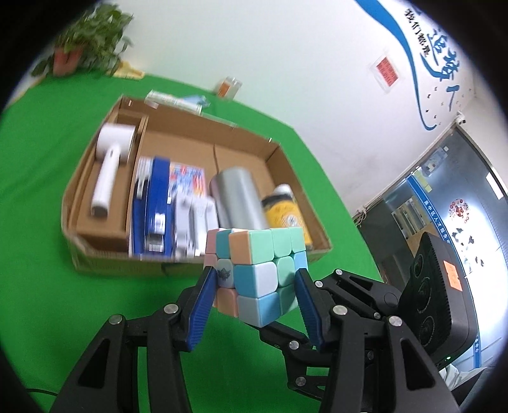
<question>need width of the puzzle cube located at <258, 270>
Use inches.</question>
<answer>approximately 1.0 in</answer>
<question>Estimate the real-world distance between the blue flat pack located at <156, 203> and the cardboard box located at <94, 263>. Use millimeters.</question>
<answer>approximately 112 mm</answer>
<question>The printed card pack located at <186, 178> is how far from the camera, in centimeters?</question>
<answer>approximately 32.8 cm</answer>
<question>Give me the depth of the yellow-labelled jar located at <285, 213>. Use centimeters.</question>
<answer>approximately 34.2 cm</answer>
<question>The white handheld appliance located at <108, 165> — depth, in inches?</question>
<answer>approximately 8.2 in</answer>
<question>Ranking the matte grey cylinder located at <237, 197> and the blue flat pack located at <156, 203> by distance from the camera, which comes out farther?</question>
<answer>the matte grey cylinder</answer>
